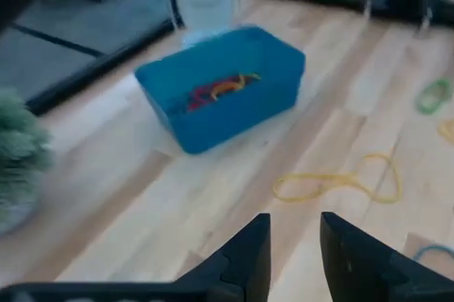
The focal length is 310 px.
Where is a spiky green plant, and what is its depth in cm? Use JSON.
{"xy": [8, 155], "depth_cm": 24.8}
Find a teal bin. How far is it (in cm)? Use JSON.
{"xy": [244, 52], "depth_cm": 44.1}
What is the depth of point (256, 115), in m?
0.38
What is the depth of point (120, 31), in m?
2.44
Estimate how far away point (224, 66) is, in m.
0.44
